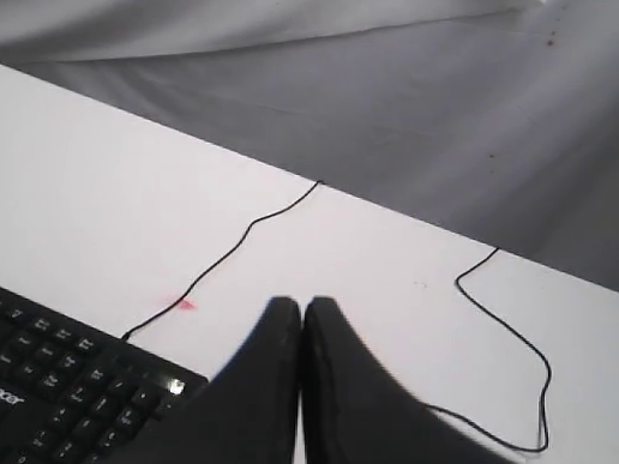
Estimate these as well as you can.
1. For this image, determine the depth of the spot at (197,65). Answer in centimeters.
130.8
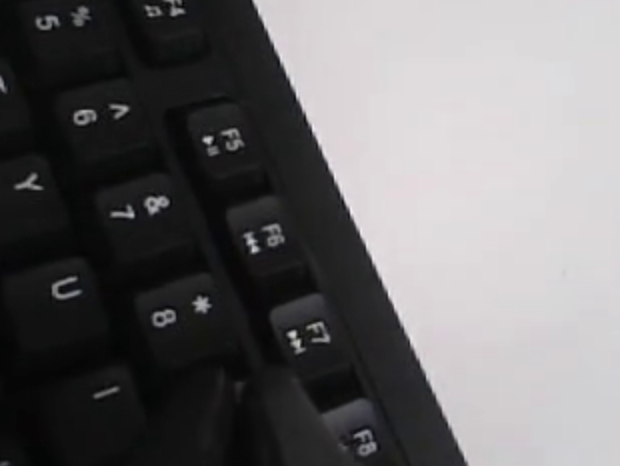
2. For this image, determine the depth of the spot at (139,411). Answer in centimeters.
15.3
